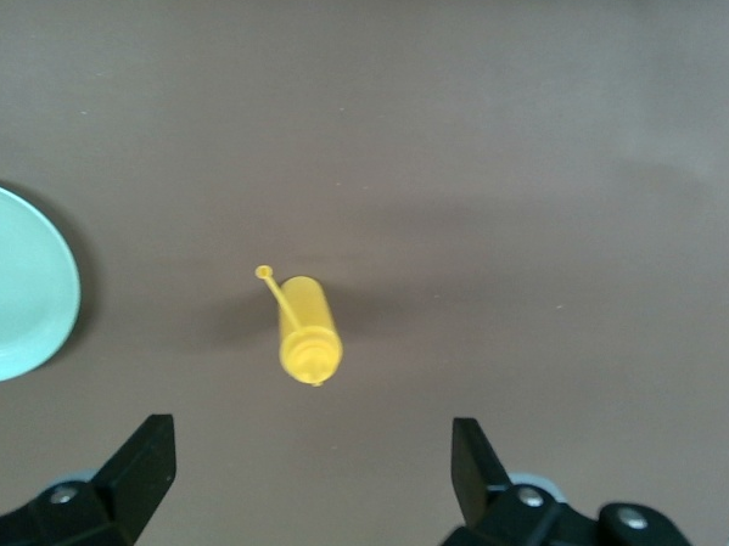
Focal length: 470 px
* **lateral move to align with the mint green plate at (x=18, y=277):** Left: 305 millimeters.
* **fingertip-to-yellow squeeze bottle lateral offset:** Left: 17 millimeters.
